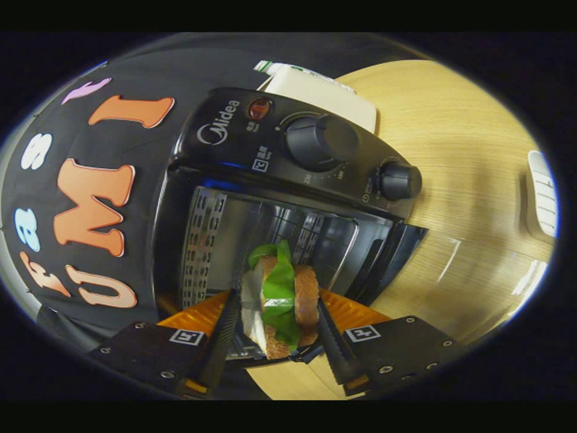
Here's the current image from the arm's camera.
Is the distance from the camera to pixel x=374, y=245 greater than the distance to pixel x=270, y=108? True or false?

True.

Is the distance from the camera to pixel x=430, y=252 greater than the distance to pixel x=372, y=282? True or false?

False.

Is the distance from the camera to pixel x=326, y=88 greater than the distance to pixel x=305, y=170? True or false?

True.

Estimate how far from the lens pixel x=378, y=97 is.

8.1 inches.

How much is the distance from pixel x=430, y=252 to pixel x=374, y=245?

2.1 inches.

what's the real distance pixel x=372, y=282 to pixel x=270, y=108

6.8 inches.

